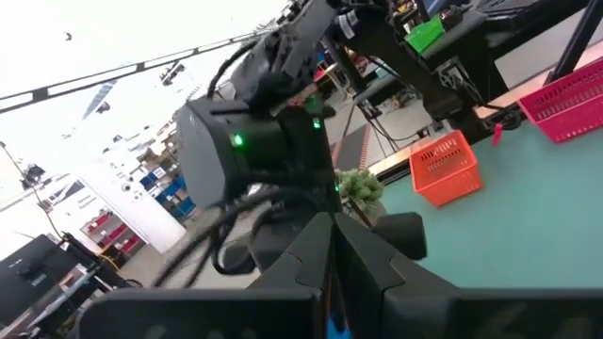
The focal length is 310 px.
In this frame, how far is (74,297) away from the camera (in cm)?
264.4

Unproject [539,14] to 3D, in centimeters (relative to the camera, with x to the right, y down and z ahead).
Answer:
(63.0, -42.3, 80.8)

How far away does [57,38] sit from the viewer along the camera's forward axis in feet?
9.373

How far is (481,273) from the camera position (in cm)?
39.9

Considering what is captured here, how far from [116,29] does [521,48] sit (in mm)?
3740

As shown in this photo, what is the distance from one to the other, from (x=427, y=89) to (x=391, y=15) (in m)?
0.186

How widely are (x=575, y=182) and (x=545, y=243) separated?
0.111 meters

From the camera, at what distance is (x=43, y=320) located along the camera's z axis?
7.867 feet

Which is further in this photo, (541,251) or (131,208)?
(131,208)

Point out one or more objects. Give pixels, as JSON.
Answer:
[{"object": "orange basket", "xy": [444, 169]}]

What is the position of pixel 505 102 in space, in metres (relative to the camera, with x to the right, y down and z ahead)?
(0.453, -0.159, 0.681)

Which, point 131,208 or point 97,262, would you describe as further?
point 131,208

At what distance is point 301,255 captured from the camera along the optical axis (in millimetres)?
72

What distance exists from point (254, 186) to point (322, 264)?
158mm

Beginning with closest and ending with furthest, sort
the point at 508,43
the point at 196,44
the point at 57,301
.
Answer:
the point at 508,43, the point at 57,301, the point at 196,44

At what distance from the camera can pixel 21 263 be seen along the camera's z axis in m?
2.411

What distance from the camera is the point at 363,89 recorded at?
110.9 cm

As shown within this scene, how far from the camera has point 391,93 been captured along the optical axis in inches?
41.05
